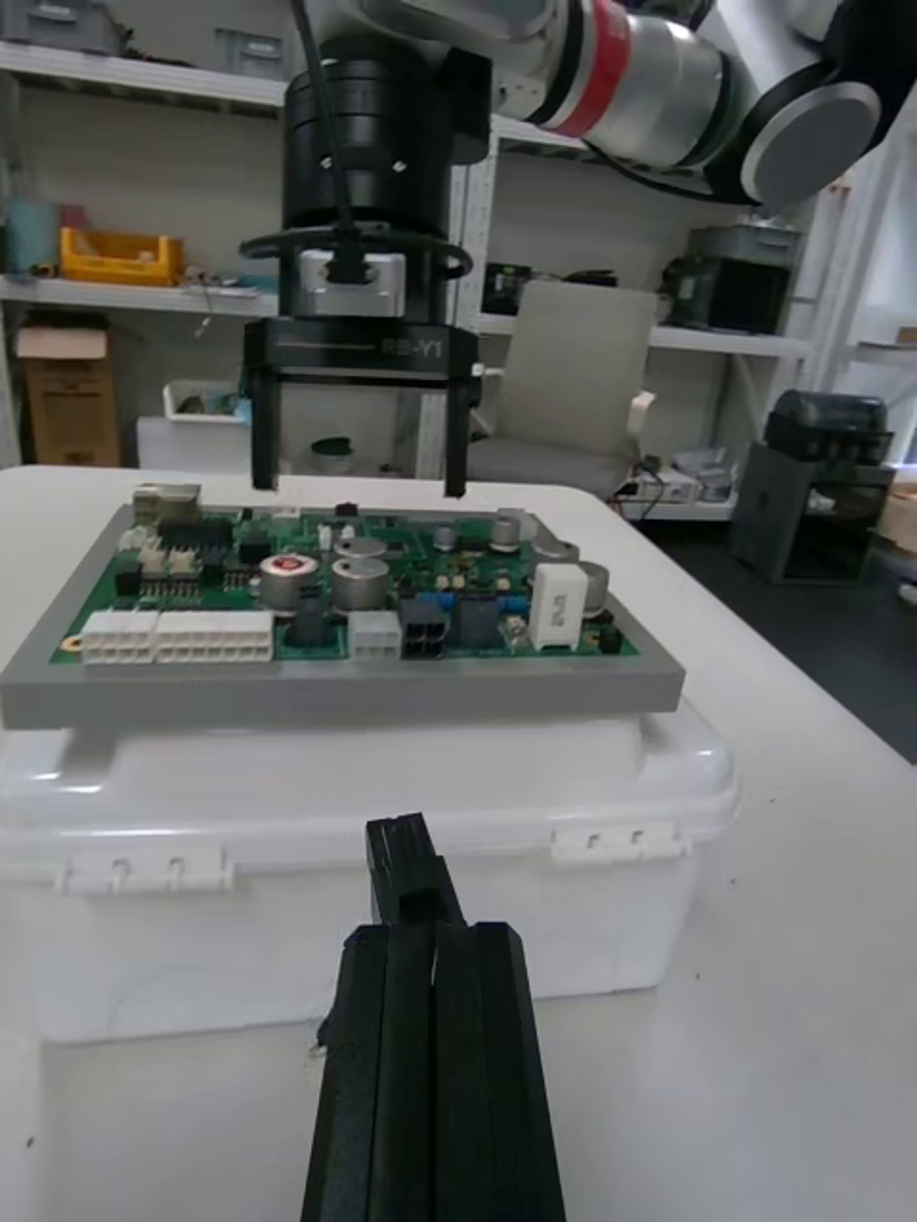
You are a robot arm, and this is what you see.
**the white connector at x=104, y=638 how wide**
1.9 centimeters

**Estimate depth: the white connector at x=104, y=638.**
20.1 centimeters

